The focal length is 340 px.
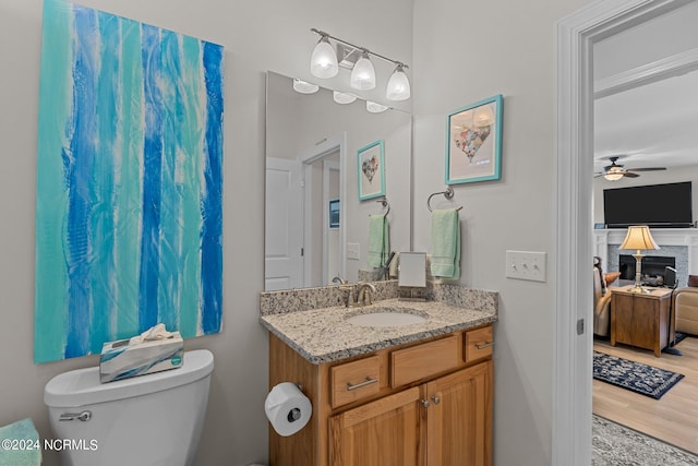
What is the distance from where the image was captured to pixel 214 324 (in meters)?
1.37

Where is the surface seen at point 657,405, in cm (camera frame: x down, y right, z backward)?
(125, 224, -251)

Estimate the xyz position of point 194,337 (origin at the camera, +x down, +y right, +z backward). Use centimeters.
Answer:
(41, -60, -134)

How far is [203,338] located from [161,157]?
71 cm

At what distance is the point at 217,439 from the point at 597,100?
420 cm

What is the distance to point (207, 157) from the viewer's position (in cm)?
136

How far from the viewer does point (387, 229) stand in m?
1.96

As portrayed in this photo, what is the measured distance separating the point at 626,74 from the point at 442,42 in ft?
3.93

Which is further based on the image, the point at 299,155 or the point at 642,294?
the point at 642,294

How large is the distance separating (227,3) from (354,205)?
3.47 feet

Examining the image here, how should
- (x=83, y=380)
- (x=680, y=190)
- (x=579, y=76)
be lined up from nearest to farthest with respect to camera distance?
(x=83, y=380) → (x=579, y=76) → (x=680, y=190)

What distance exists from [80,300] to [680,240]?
354 inches

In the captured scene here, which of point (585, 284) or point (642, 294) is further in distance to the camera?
point (642, 294)

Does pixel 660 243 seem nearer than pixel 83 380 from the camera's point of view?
No

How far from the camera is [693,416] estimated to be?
235 centimetres

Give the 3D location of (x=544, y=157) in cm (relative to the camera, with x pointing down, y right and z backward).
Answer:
(-30, 79, -139)

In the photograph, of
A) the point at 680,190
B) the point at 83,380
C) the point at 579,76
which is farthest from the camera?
the point at 680,190

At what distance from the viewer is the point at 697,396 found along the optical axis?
2637 millimetres

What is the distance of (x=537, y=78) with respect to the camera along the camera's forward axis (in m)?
1.42

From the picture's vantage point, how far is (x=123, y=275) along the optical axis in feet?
3.95

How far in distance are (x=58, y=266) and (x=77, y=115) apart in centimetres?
50

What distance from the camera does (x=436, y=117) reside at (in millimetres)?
1861

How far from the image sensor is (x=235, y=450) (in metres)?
1.42
